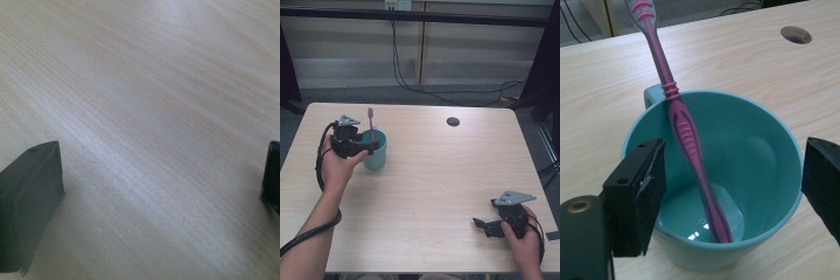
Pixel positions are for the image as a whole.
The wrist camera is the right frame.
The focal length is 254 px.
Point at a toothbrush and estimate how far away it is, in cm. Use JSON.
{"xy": [688, 124], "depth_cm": 14.1}
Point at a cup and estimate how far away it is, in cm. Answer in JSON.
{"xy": [755, 140], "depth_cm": 15.8}
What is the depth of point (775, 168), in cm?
14.9
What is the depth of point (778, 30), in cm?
38.9
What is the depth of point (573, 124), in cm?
24.5
